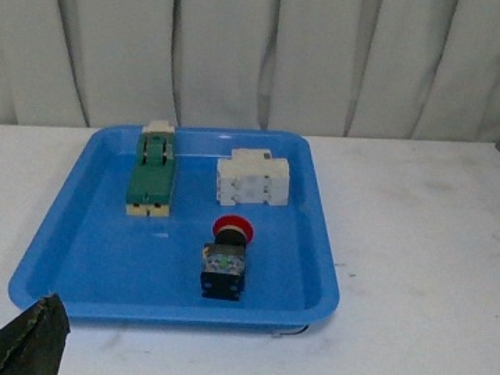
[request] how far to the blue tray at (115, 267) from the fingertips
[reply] It measures 0.421 metres.
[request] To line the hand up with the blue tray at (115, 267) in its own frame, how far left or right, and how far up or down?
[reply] Move 0.113 metres to the left and 0.246 metres down.
